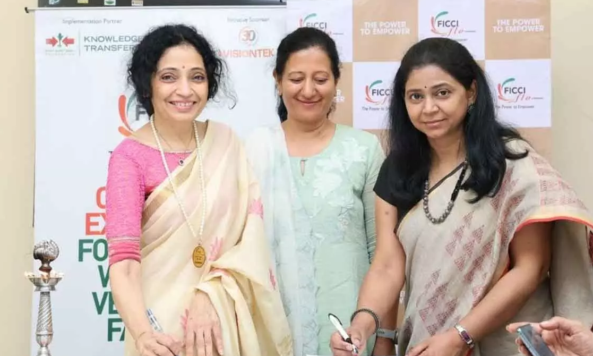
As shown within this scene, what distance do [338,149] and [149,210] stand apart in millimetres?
723

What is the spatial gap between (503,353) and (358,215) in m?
0.68

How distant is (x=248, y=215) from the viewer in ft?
7.31

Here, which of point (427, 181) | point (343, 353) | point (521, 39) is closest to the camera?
point (343, 353)

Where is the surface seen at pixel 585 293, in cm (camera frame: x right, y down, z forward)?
(81, 32, 200)

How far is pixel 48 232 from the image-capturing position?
3489 millimetres

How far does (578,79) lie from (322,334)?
2301 mm

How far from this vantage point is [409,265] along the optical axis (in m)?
2.22

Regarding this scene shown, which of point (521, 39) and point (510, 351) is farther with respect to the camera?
point (521, 39)

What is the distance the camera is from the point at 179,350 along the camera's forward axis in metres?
1.78

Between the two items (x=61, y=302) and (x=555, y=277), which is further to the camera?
(x=61, y=302)

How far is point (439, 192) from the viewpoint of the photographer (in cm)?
215

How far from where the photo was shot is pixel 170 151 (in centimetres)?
219

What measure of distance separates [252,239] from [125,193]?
1.33 ft

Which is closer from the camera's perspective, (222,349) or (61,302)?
(222,349)

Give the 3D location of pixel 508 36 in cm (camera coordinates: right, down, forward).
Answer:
(101, -67, 338)

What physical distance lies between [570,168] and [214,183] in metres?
2.40

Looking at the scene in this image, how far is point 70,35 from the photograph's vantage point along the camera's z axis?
353 centimetres

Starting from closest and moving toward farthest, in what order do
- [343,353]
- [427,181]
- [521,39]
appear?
[343,353], [427,181], [521,39]

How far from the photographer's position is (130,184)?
2.07m

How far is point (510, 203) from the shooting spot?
79.1 inches

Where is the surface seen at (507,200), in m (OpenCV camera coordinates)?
(0.59, 0.06, 2.01)

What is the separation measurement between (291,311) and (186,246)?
0.50 meters
